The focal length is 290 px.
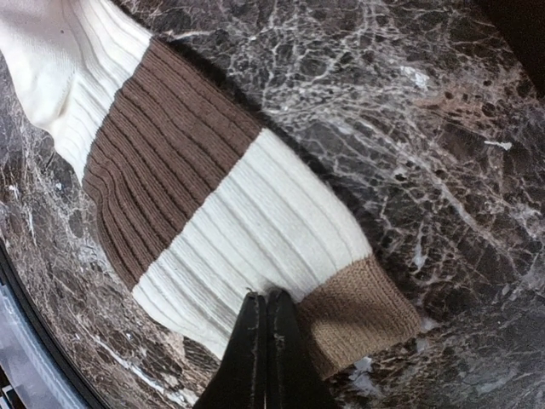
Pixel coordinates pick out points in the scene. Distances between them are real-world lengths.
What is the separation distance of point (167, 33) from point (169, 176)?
59 mm

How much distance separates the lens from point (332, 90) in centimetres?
7.7

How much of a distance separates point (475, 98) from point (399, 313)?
0.06 meters

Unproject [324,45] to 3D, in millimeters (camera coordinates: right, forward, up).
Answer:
(18, 75, 47)

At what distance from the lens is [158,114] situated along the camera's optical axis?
0.10 metres

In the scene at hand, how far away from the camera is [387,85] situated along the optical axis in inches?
2.76

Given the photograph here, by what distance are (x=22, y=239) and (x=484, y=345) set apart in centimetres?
29.6

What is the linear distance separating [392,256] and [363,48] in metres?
0.06

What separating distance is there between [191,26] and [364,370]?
13.6 centimetres

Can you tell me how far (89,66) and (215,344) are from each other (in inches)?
5.29

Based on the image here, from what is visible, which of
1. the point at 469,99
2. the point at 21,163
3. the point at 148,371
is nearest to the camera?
the point at 469,99

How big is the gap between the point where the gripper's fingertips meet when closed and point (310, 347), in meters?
0.02

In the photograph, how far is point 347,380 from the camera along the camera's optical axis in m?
0.09

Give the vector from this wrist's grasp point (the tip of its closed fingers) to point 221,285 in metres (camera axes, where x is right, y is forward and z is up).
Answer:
(-0.015, 0.013, 0.003)

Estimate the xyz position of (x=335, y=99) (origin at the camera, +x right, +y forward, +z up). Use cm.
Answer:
(2.0, 7.7, 3.0)

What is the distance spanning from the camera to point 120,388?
14.8 cm

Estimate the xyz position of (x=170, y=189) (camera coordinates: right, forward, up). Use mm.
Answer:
(-32, 97, 5)

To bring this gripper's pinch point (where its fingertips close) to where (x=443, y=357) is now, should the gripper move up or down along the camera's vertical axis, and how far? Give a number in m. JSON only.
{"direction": "down", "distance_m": 0.017}

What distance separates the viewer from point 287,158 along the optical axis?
83mm

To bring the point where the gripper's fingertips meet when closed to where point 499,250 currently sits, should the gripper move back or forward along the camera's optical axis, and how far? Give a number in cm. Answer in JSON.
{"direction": "back", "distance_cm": 1.9}

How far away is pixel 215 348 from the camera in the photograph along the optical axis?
0.10 meters

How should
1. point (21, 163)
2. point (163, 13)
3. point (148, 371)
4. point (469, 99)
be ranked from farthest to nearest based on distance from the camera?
point (21, 163), point (148, 371), point (163, 13), point (469, 99)

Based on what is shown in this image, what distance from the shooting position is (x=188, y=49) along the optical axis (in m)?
0.10

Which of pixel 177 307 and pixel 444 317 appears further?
pixel 177 307

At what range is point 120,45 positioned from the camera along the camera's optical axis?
105 millimetres

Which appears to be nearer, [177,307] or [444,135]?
[444,135]

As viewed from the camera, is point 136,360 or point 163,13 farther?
point 136,360
